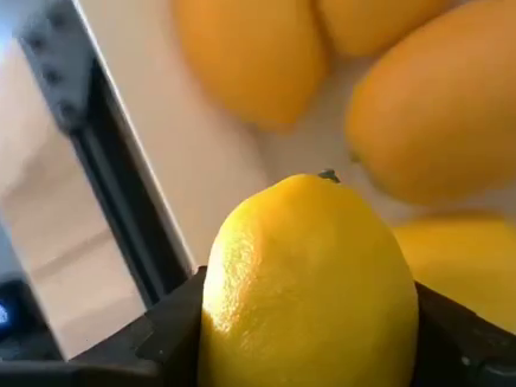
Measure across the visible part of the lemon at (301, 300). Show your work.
Real size ≈ 4.3 cm
Endpoints: (202, 300), (417, 300)
Size in the image = 417 − 202 = 215 px
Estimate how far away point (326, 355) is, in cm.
6.4
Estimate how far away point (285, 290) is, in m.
0.066
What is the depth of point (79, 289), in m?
0.270
